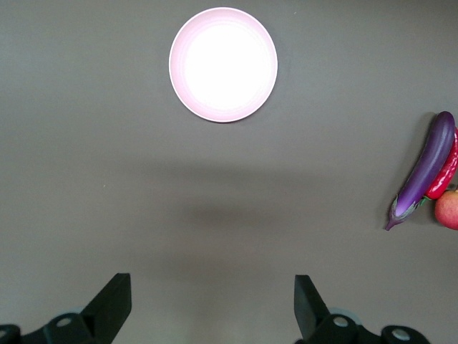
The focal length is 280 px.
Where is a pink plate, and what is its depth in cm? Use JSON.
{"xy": [223, 64], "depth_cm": 51.9}
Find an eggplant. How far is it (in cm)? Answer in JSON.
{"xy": [439, 141], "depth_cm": 51.5}
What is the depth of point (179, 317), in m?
0.64
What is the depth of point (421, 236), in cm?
58.4
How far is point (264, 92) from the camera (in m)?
0.52
